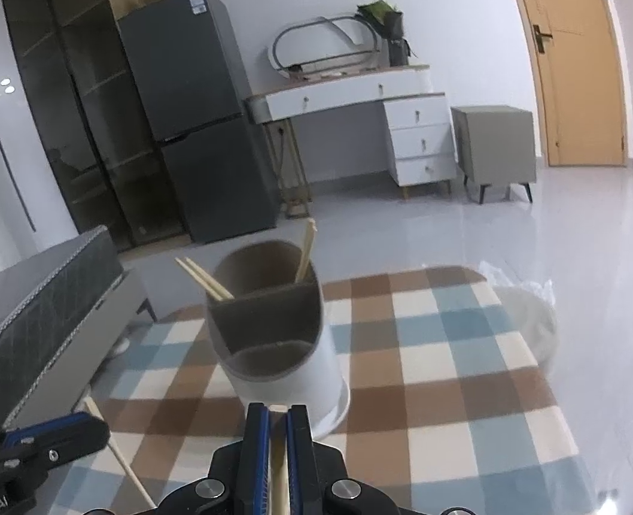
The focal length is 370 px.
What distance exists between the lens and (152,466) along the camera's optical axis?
0.333 m

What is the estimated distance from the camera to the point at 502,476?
0.255 meters

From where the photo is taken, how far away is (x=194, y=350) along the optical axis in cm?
52.9

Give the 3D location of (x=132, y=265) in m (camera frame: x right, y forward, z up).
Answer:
(-1.091, 2.012, -0.020)

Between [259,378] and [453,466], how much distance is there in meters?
0.194

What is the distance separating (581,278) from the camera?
3.439ft

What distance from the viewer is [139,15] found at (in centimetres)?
145.2

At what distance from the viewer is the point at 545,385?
331mm

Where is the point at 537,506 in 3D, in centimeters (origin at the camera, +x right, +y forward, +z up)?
(19.6, 21.7, -19.5)

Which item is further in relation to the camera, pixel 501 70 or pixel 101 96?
pixel 501 70

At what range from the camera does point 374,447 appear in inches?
12.55

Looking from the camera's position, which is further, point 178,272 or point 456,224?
point 178,272

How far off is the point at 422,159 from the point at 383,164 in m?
0.514

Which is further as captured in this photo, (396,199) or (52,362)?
(396,199)

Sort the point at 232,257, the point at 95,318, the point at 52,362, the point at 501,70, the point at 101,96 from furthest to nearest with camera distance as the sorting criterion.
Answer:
the point at 501,70 > the point at 101,96 > the point at 95,318 > the point at 52,362 > the point at 232,257

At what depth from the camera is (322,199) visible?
2291 millimetres

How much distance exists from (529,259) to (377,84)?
1097mm

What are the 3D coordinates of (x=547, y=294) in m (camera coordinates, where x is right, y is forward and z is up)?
(0.714, 0.976, -0.083)

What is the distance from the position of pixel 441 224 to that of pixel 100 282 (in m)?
1.419

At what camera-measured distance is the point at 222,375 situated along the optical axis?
463 mm

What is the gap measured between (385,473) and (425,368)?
0.145 m

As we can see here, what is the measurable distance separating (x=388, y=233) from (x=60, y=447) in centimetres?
160.6

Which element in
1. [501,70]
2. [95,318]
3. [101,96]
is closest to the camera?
[95,318]
